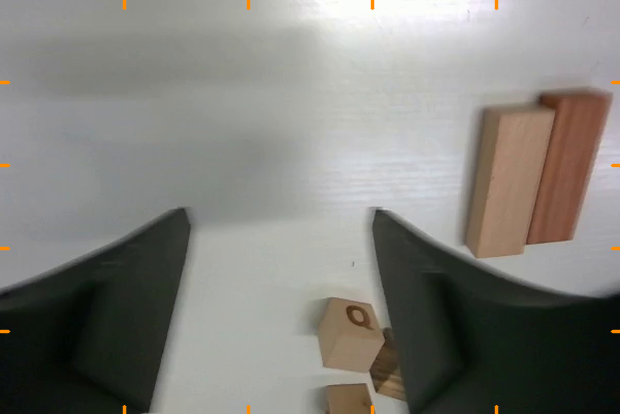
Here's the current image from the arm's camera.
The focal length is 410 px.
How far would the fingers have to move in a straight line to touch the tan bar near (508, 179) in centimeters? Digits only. 14.0
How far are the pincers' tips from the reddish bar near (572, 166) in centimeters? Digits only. 17.3
